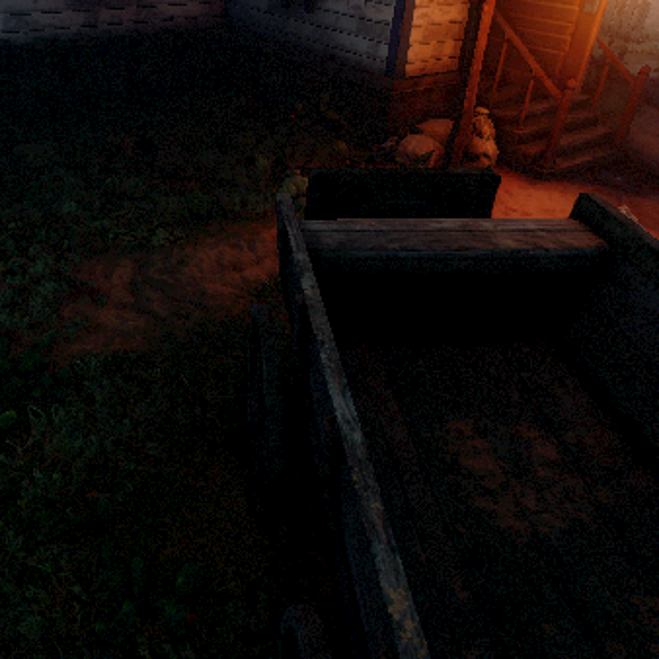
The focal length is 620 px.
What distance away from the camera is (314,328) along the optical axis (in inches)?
84.0

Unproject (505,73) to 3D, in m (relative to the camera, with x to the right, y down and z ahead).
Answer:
(2.17, -3.28, 8.22)

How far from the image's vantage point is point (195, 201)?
21.1 ft

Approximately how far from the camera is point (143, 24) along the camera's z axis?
9308 millimetres

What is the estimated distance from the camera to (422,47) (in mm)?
7950

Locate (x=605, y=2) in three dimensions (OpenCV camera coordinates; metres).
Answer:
(2.92, -3.56, 7.14)

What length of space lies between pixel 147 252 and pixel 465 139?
13.2ft

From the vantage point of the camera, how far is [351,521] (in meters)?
1.69

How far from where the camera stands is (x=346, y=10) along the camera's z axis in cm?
811

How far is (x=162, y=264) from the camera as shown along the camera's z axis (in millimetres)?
5570

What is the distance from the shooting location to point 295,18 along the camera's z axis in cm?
887

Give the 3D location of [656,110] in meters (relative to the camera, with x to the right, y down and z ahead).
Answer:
(5.44, -3.77, 11.40)

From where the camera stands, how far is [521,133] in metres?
8.13

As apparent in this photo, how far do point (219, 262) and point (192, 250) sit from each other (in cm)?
34

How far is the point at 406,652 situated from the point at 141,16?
10.1m
